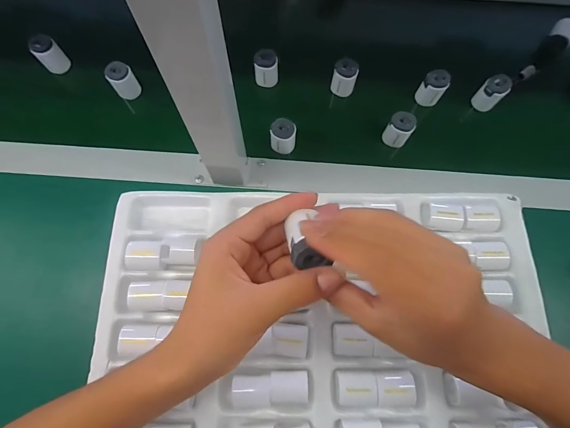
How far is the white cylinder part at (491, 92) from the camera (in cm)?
43.2
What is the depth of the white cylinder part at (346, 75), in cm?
43.4
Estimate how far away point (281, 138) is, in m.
0.395
